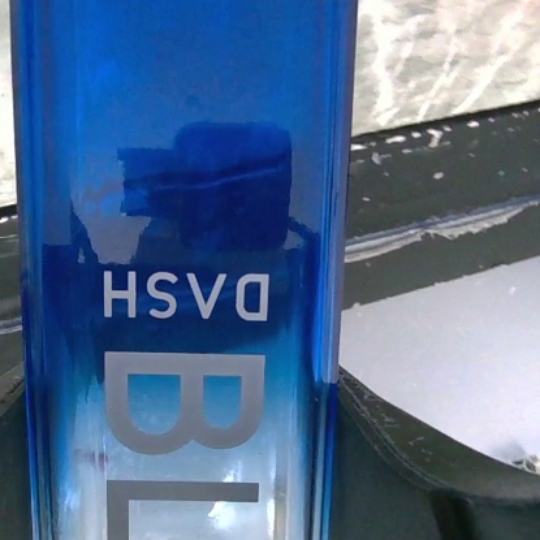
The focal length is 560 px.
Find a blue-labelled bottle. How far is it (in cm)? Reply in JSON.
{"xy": [184, 72], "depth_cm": 9.3}
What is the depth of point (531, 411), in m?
0.57
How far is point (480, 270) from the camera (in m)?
0.36
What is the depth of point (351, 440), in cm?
9.6
